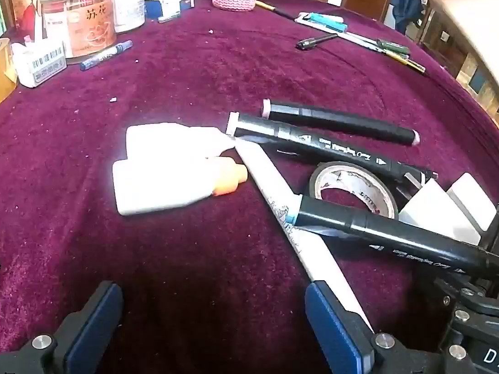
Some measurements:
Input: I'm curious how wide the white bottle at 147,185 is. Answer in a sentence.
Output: It measures about 0.9 in.
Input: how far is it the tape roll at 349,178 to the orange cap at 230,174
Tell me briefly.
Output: Roughly 2.9 in.
